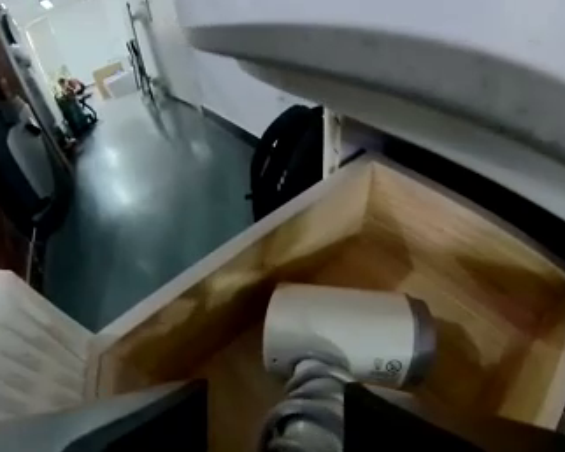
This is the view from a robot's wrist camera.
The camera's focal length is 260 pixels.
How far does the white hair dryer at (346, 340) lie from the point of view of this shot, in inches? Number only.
6.6
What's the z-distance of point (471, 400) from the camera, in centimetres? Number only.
16.5
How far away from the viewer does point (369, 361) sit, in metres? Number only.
0.162
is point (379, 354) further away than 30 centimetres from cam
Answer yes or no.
no
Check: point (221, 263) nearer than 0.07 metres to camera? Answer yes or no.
no
